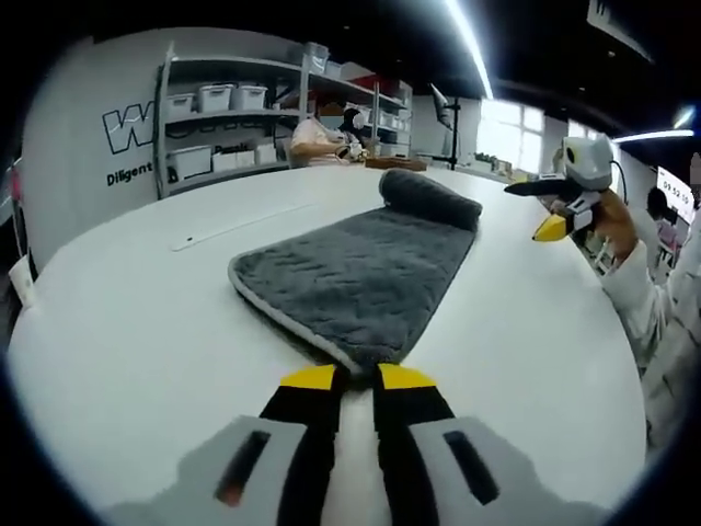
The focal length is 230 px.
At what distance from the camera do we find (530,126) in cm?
384.0

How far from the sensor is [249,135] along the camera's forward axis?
7.580 ft

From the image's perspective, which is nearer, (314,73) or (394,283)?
(394,283)

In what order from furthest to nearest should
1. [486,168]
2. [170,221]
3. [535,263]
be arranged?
[486,168]
[170,221]
[535,263]

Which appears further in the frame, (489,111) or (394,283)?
(489,111)

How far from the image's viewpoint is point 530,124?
3.812 meters

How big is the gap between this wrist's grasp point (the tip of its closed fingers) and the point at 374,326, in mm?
28

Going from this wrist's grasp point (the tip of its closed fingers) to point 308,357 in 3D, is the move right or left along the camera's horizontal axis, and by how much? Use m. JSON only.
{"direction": "left", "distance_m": 0.027}

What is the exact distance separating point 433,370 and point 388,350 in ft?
0.113

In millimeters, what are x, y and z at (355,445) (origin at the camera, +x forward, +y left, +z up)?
(85, 0, -87)

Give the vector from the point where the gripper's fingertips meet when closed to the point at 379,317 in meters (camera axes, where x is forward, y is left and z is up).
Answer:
(0.032, -0.019, 0.013)

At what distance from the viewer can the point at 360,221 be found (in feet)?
1.085

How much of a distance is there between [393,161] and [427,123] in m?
5.309

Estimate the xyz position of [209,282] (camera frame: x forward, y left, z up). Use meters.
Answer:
(0.197, 0.145, -0.020)

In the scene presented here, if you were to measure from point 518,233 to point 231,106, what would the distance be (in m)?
2.392

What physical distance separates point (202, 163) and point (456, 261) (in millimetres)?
2302

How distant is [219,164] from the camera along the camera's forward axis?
5.791ft

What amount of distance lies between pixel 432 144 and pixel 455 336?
6284mm

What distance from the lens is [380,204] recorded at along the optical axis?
469mm

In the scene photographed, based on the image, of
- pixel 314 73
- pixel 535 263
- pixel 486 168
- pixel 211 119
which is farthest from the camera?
pixel 486 168

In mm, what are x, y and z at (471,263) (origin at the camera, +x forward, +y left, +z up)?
(254, -140, -1)

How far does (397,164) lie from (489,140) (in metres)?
5.420

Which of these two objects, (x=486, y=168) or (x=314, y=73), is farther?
(x=486, y=168)

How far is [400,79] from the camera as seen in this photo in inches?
157.59

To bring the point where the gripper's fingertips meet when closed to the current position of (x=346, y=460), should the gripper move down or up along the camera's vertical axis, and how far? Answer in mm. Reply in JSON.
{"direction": "down", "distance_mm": 41}

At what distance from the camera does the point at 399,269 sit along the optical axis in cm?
21.4

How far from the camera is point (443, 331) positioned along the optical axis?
0.157m
